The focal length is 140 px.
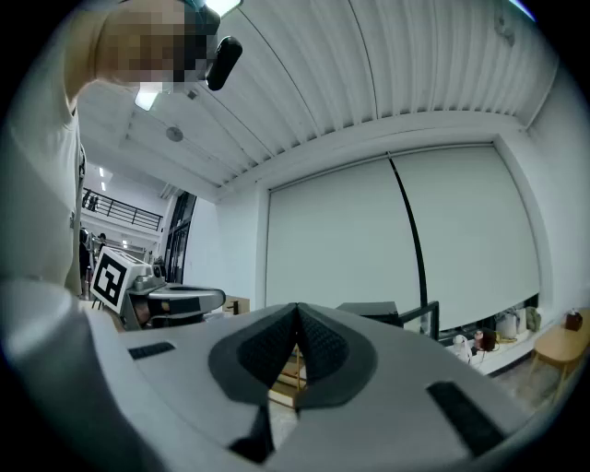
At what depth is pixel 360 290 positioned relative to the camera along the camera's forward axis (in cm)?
126.9

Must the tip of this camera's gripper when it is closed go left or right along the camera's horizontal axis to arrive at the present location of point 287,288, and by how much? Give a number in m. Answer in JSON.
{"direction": "left", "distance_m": 0.110}

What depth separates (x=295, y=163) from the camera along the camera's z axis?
179.1 cm

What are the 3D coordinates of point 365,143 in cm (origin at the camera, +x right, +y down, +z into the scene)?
(82.1, -109.6, 139.0)

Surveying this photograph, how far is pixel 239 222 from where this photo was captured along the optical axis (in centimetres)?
207.1

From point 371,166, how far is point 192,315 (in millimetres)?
1992

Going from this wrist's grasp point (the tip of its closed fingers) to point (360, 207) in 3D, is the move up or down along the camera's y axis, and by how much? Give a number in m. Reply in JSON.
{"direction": "up", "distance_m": 0.359}

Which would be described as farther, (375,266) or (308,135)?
(308,135)

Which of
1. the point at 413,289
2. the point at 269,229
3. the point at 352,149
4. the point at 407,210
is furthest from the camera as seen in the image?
the point at 269,229

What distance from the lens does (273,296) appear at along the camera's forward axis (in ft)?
5.566

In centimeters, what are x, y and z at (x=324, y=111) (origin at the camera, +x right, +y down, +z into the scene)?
(32.7, -143.8, 128.4)

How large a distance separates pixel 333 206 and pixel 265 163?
1.275 metres

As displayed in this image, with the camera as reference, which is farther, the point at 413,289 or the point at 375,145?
the point at 375,145

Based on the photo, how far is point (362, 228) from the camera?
1.415 m

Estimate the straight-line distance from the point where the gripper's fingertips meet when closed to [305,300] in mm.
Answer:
1559

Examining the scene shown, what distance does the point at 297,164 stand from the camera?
178.2 cm

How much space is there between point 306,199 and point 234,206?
4.166 feet

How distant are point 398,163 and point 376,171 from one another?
1.001 feet

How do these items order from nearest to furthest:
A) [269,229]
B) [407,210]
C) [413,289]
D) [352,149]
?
[413,289] → [407,210] → [352,149] → [269,229]

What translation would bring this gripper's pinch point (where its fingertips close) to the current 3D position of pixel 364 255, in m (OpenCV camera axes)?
(0.703, 0.161, 1.231)

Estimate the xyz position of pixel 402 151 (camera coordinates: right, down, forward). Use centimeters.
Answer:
(130.8, -103.3, 132.6)

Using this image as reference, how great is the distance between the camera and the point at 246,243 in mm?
1875

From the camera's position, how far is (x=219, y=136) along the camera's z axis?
1512mm

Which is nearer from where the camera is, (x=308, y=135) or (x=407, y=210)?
(x=407, y=210)

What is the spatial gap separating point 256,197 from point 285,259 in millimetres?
1027

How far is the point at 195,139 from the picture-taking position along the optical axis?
146.4cm

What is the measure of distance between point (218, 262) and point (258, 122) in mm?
2120
